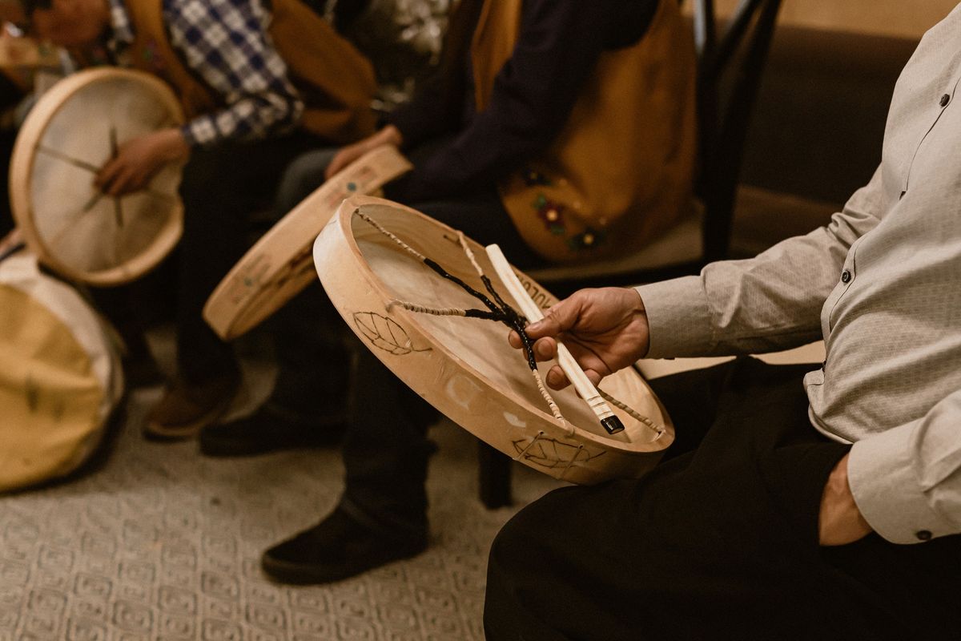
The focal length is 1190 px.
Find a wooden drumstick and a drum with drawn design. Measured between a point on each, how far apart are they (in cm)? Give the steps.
Wooden drumstick: pixel (562, 351), depth ≈ 113.1 cm
Drum with drawn design: pixel (472, 346), depth ≈ 113.2 cm
Gap across the image ≈ 8.6 cm
Depth gap = 113.2 − 113.1 = 0.1 cm
Distance = √(gap across the image² + depth gap²) = √(8.6² + 0.1²) = 8.6 cm
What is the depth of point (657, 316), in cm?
118.7
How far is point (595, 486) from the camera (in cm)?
108.5
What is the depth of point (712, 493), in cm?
101.9
